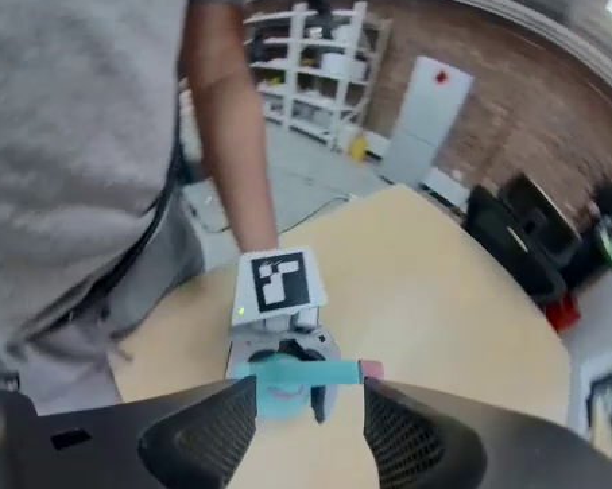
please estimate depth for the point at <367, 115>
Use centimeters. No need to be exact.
It's 250 centimeters away.

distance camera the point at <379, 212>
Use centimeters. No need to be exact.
About 60 centimeters.

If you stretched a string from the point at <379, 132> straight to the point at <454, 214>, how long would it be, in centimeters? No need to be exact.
They're about 138 centimeters apart.

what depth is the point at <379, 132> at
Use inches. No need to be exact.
I'd say 98 inches.

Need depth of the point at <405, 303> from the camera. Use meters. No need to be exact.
About 0.40 meters from the camera.

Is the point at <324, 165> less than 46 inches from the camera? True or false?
false

